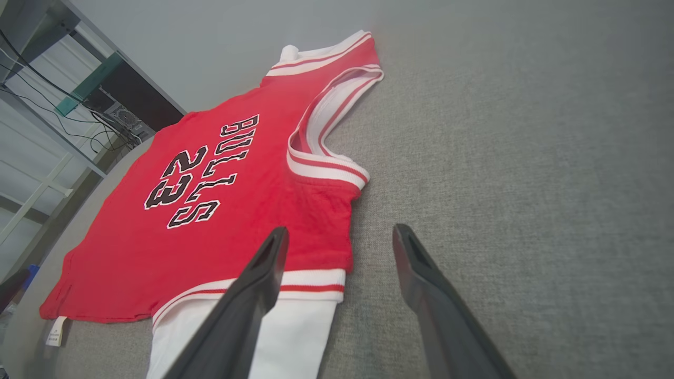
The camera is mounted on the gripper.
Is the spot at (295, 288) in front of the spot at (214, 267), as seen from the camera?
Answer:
yes
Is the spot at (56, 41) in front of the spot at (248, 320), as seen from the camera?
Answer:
no
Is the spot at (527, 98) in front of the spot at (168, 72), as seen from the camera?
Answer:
yes
